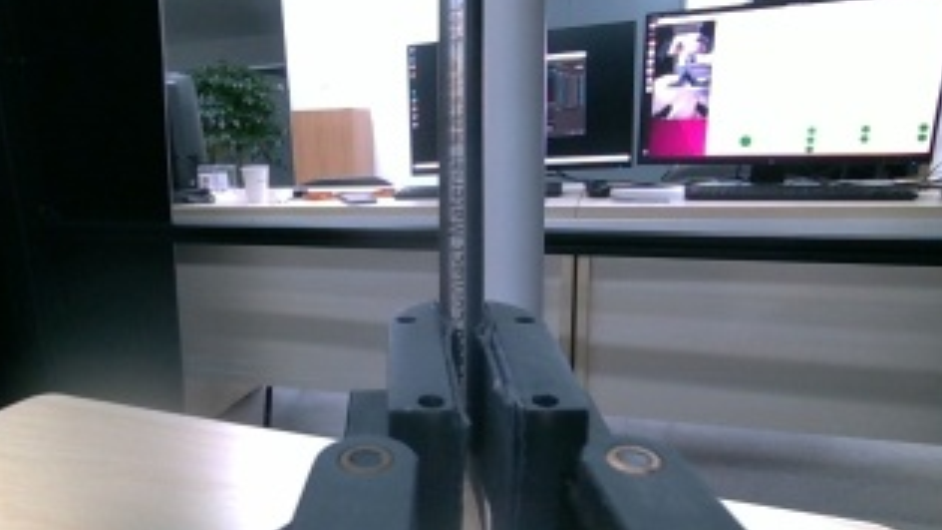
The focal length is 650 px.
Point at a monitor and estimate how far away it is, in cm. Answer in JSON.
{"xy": [785, 85], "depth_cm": 143.4}
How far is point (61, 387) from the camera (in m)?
1.543
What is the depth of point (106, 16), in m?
1.312
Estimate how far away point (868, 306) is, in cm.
128.9
